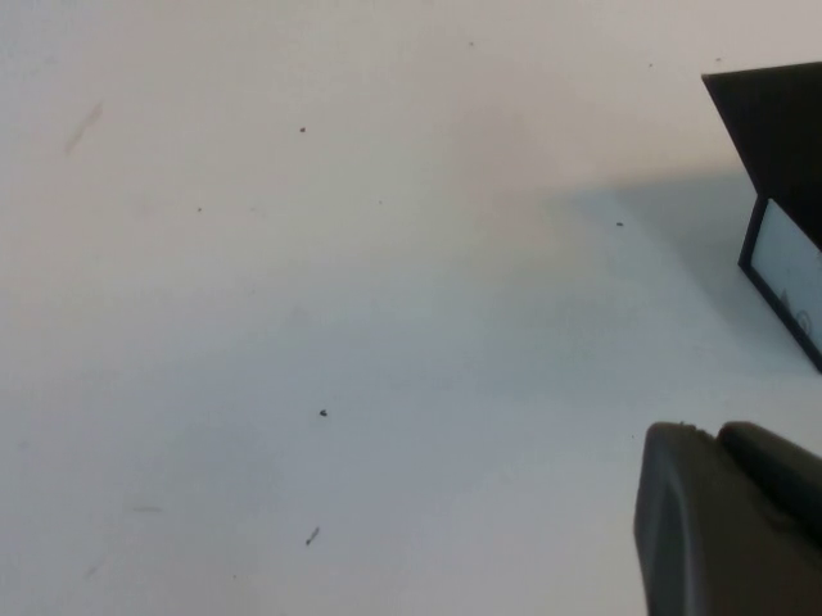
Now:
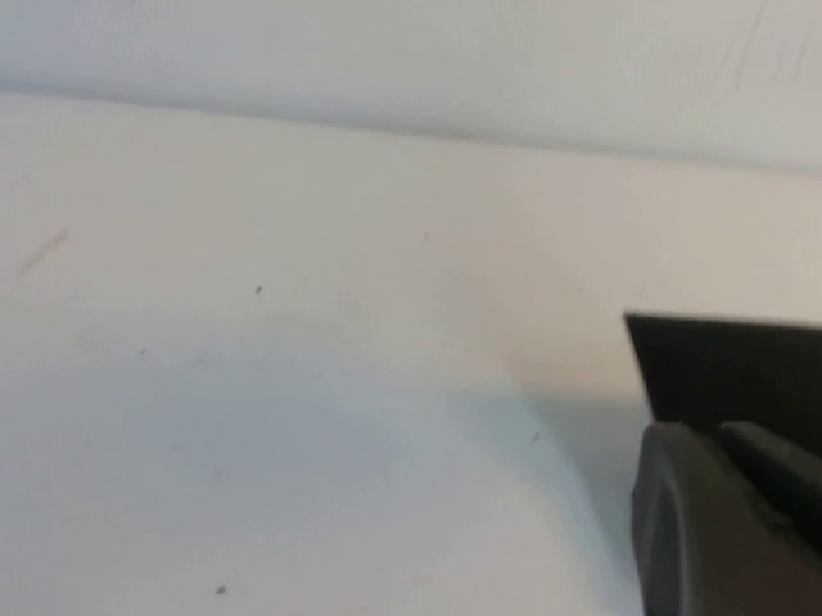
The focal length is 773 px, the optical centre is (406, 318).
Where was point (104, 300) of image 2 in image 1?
[150, 176]
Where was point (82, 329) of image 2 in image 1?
[134, 207]
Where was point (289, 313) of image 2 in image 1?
[336, 160]
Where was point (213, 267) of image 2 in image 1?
[252, 125]
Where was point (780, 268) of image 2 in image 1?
out of view
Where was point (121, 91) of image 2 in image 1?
out of view
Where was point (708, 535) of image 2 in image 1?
on the gripper
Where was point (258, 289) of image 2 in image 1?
[301, 140]
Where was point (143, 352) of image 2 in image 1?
[196, 221]
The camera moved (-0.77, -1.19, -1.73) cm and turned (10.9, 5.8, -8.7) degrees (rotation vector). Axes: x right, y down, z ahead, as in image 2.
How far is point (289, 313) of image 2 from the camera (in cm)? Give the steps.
Same point in image 1: (336, 160)
Lens distortion: small
With the camera's turn undone = (336, 160) rotated by (-10.9, -5.8, 8.7) degrees = (272, 293)
Parallax in y = 293 - 313 = -20 px
Pixels from centre = 293 - 318 = -25 px
Depth = (focal length * move down - pixels from centre * move ahead) / parallax = (773 * (-1.19) - (-25) * (-1.73)) / (-20) = (-919.87 - 43.25) / (-20) = -963.12 / (-20) = 48.2 cm
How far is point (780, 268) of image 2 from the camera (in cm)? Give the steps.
Same point in image 1: out of view, so can't triangulate
Estimated depth ≈ 57.0 cm
